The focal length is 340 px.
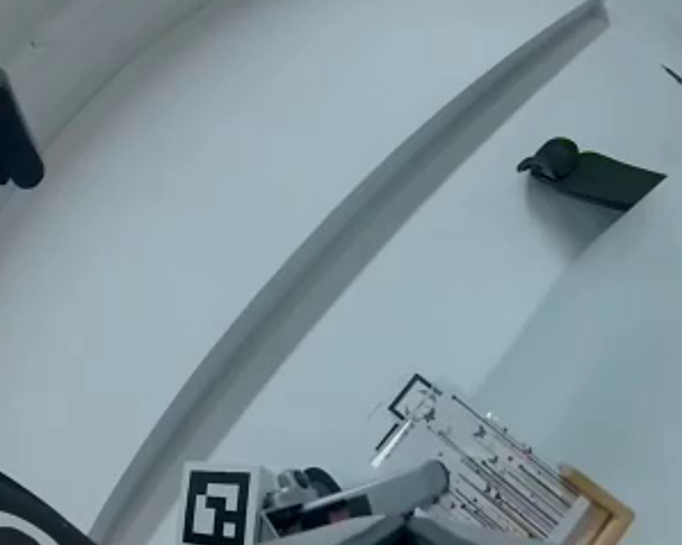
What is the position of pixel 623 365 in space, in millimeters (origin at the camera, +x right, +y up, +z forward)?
(341, -100, 318)

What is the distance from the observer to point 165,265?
1.178 meters

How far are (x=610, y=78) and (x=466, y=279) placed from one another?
137.2 centimetres

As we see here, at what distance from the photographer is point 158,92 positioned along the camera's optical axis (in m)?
1.529

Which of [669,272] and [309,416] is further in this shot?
[309,416]

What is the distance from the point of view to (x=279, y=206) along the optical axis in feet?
3.842

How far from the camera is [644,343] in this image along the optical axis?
1.006ft

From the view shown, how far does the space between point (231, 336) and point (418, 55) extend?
1277 mm

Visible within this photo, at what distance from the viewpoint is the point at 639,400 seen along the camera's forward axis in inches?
9.60

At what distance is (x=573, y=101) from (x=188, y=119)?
1.633 metres

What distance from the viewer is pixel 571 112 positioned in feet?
4.252

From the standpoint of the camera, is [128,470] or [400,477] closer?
[400,477]

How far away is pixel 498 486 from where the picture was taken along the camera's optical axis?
0.185m

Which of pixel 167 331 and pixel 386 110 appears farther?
pixel 386 110

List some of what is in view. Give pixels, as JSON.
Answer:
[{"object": "card", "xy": [491, 466]}]

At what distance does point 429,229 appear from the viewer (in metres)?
1.204

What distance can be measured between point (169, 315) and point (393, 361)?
73.5 centimetres

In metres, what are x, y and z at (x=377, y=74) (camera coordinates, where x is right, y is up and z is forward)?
(0.113, 0.784, 1.328)
